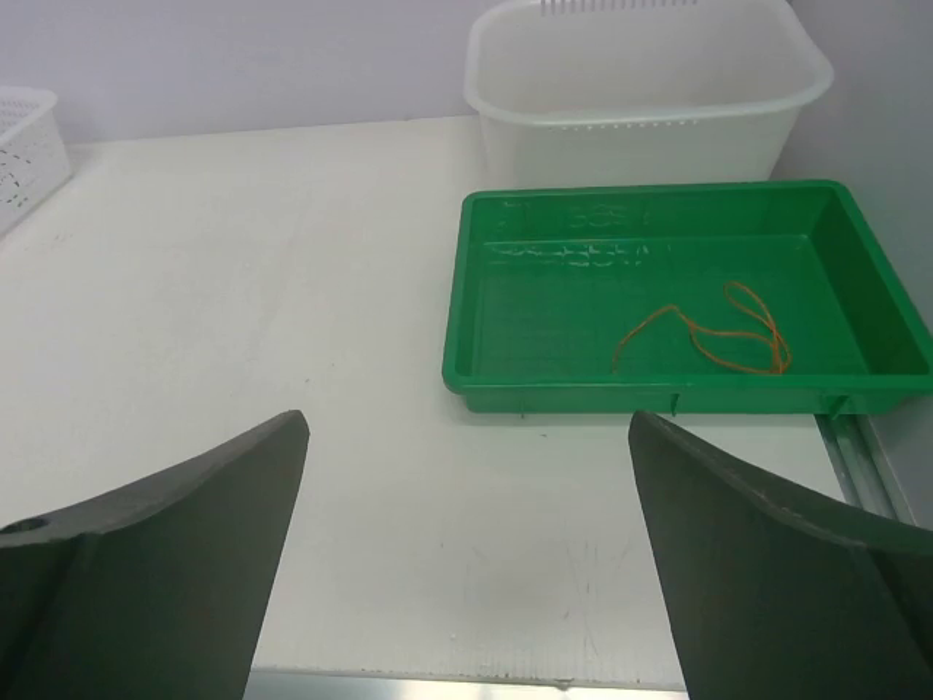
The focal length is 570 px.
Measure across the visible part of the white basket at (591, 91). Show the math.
Real size ≈ 32.9 cm
Edges: (465, 94), (821, 94)
Apparent size = 821 − 465 = 356 px
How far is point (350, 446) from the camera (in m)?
0.501
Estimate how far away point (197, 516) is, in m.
0.089
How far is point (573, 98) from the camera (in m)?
0.788
